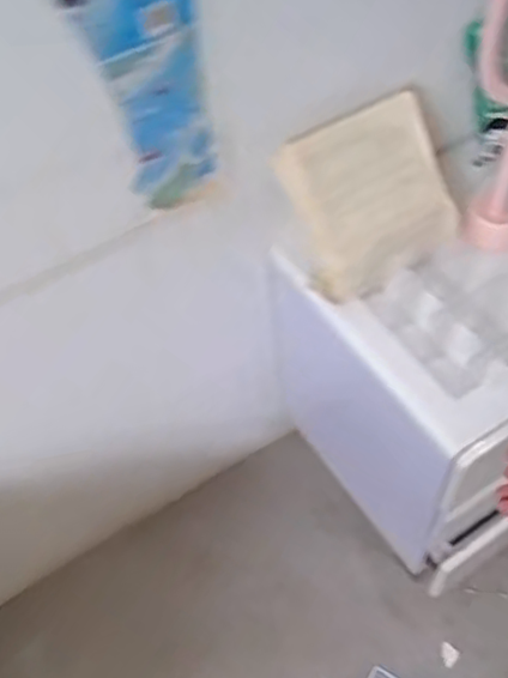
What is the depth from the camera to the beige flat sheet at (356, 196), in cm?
94.8
